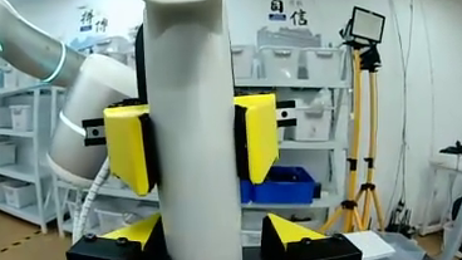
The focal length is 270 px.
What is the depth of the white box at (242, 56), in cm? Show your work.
Actual size: about 21.8 cm
Edges: (242, 45), (242, 77)
Size in pixels = 77 - 45 = 32 px
Distance = focal length * actual size / size in pixels = 270 * 21.8 / 32 = 183.9 cm
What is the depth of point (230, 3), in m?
2.340
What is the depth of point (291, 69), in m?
1.780
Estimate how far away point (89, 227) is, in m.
2.022
